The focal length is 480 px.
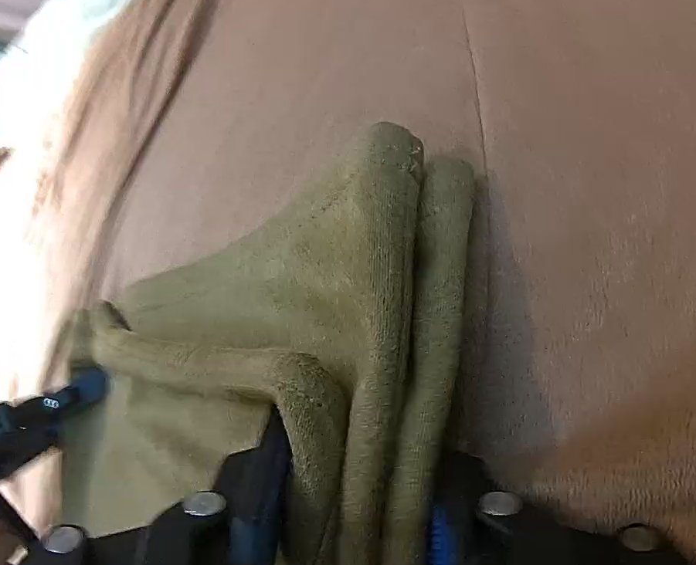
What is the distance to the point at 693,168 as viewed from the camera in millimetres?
92

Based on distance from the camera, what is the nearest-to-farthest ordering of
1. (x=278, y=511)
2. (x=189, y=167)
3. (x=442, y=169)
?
(x=278, y=511)
(x=442, y=169)
(x=189, y=167)

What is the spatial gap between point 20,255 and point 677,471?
0.93 m

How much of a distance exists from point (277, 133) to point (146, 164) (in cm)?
18.4

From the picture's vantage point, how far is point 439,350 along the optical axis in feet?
0.35

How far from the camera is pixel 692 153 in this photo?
93 mm

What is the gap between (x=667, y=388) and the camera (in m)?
0.08

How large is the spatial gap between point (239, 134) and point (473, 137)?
15.0 centimetres

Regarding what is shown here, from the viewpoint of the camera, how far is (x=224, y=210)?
0.24 m

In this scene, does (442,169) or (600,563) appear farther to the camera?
(442,169)

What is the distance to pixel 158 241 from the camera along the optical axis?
287mm

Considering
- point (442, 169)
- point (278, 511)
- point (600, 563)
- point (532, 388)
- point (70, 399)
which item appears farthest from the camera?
point (70, 399)

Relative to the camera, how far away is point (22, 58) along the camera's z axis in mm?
925

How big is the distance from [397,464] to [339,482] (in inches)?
0.52

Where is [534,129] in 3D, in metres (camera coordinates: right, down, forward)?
(0.052, -0.043, 0.127)

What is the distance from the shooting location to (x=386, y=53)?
18.8cm

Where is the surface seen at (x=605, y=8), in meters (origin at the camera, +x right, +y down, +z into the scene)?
(0.081, -0.087, 0.122)

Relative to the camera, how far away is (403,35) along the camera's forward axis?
18.5 cm

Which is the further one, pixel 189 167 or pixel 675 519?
pixel 189 167

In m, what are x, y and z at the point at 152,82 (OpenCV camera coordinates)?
(-0.187, -0.193, 0.419)

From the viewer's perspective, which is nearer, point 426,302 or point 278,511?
point 278,511

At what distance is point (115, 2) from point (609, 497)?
0.90m
